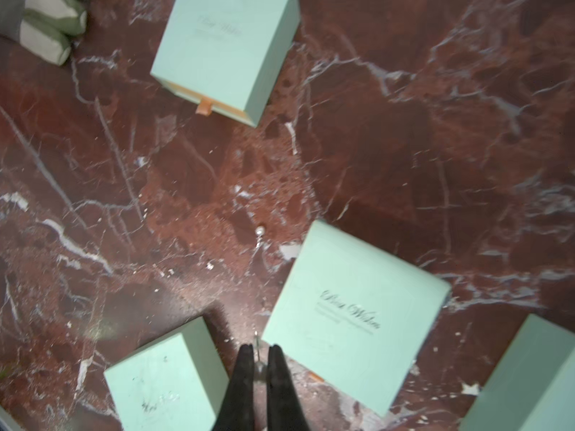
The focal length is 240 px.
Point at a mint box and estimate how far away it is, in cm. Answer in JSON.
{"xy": [358, 306], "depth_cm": 16.1}
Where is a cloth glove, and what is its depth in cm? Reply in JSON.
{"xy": [39, 23], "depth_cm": 27.5}
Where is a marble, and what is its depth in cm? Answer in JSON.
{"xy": [432, 133], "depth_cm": 18.1}
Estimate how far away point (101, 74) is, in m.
0.264
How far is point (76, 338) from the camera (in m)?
0.273
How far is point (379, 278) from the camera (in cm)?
15.8
